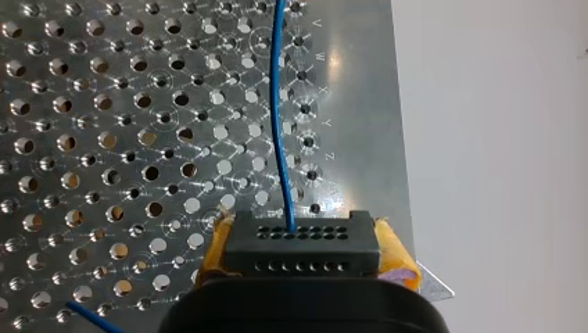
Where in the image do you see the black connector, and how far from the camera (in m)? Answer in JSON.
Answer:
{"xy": [298, 243], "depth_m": 0.110}

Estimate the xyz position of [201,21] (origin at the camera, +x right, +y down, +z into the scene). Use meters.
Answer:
(-0.053, -0.088, 0.236)

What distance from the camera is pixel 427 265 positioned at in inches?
10.99

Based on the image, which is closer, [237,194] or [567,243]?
[237,194]

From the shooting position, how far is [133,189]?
8.94 inches

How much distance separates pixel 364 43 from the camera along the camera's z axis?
257 mm

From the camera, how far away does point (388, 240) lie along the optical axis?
0.123 m

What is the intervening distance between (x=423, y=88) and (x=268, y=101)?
107 millimetres

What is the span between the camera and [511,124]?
29.2 centimetres

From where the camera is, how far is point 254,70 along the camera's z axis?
242mm

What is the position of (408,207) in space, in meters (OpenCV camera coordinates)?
(0.070, 0.018, 0.261)

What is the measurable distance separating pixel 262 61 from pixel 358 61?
0.194 feet

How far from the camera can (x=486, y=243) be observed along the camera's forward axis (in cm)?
28.8

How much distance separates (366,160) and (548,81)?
155 mm

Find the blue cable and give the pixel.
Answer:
(278, 124)

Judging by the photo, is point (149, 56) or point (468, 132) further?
point (468, 132)

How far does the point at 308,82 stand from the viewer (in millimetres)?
249

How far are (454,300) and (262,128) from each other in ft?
0.568
